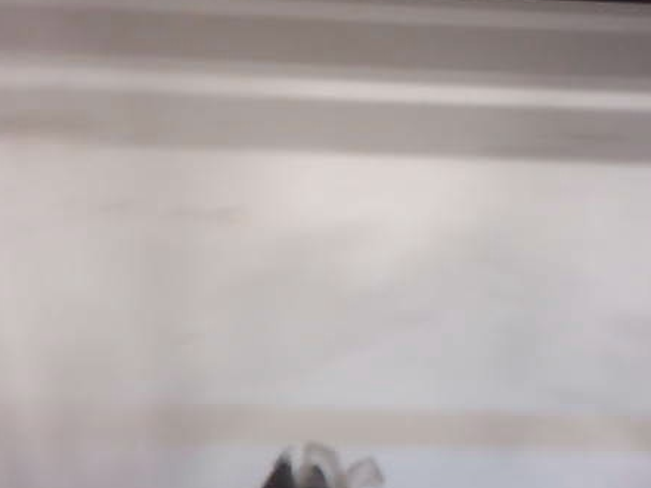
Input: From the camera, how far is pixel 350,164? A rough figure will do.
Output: Maybe 15in.
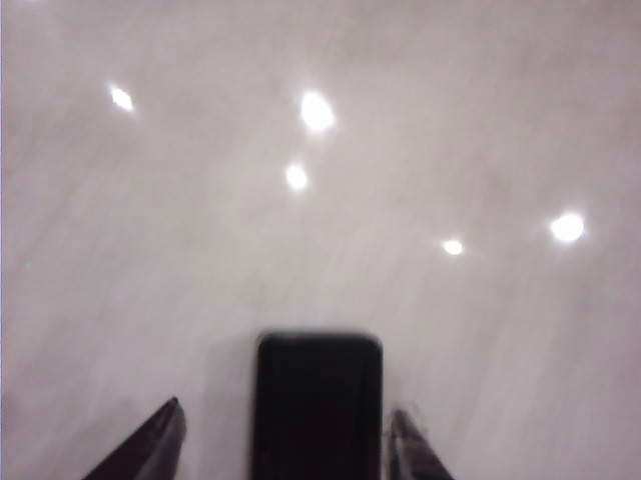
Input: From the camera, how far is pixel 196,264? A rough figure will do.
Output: Maybe 8in.
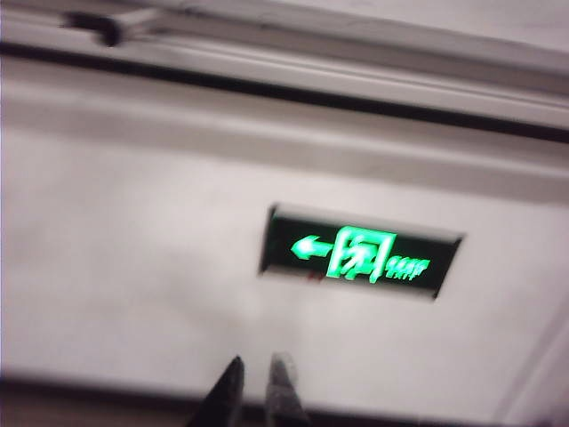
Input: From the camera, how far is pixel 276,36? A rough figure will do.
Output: Maybe 13in.
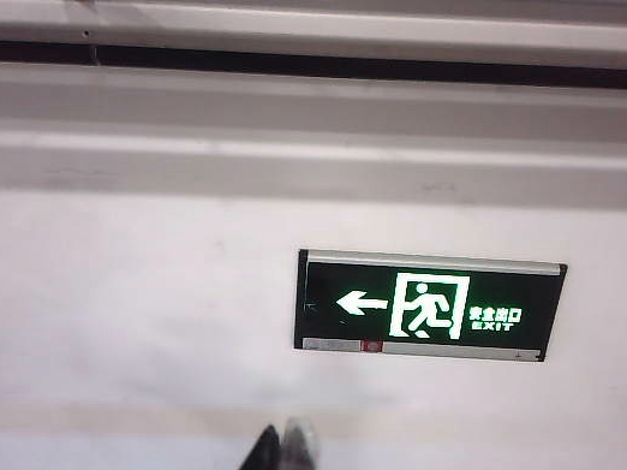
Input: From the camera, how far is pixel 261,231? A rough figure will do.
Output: Maybe 18in.
